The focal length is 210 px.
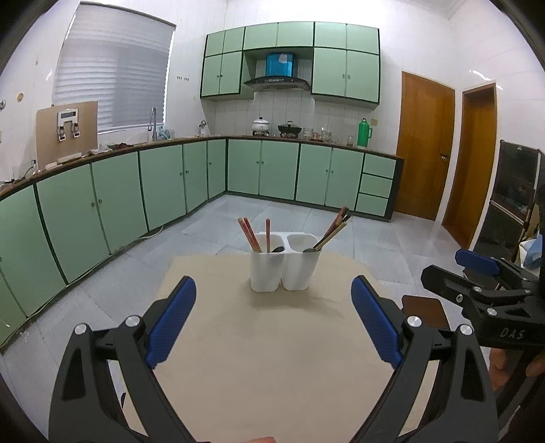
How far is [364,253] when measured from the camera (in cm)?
158.7

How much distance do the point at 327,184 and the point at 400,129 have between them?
1327 millimetres

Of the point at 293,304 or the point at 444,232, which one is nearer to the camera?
the point at 293,304

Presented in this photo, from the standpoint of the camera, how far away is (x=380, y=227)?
6.810 ft

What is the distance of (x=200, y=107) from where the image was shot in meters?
2.514

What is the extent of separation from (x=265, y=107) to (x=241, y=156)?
0.882 m

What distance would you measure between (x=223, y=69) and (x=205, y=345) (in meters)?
2.966

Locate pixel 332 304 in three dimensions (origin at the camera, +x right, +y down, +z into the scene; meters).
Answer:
(0.128, 0.181, 0.424)

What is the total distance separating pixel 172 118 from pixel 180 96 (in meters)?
0.328

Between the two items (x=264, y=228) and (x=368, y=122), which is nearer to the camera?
(x=264, y=228)

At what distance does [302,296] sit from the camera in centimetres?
44.9

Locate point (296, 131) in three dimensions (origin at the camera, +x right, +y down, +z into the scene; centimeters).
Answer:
(26.7, -111.5, 237.5)

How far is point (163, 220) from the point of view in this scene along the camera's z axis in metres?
1.676

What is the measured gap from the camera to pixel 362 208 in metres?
2.244

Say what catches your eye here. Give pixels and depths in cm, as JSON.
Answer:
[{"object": "white two-cup utensil holder", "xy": [284, 268], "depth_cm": 43.4}, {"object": "beige table", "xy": [273, 368], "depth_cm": 28.2}]

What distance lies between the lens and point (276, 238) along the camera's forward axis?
1.497 feet

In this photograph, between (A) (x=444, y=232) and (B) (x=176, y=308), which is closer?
(B) (x=176, y=308)

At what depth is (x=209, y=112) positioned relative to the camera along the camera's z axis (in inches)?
107.87
